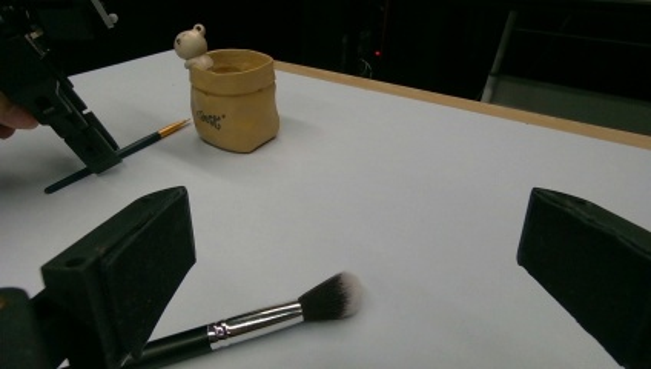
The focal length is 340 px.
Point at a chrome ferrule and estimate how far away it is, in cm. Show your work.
Location: (264, 320)
Endpoints: (209, 337), (302, 309)
Size in pixels = √((302 − 209)² + (337 − 309)²) = 97 px
Physical size ≈ 4.5 cm
Depth = focal length × physical size ÷ size in pixels = 340 × 4.5 ÷ 97 = 15.8 cm
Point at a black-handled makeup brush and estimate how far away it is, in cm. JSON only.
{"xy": [329, 303], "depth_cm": 16.7}
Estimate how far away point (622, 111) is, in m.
1.319
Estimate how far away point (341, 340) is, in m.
0.166
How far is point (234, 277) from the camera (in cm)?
19.8
